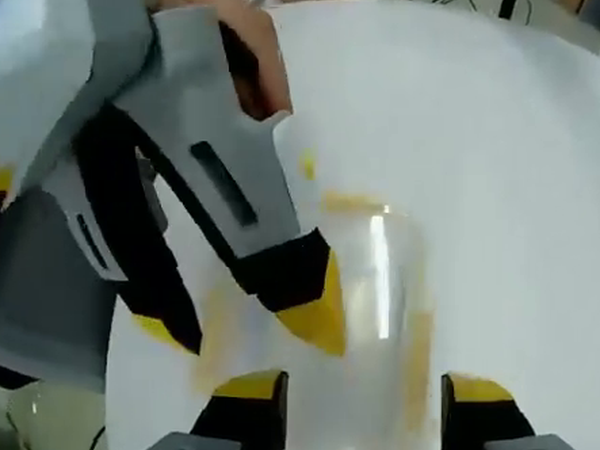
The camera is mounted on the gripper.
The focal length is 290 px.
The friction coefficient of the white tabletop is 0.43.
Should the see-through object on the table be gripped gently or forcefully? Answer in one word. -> Gently
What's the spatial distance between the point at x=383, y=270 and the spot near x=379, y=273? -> 4 mm
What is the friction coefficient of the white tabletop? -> The white tabletop has a friction coefficient of 0.43.
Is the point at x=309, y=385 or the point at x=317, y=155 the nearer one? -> the point at x=309, y=385
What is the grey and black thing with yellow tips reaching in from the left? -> It looks like another robotic gripper.
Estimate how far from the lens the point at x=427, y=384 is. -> 164 mm
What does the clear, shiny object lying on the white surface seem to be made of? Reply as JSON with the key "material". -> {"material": "clear plastic or glass"}
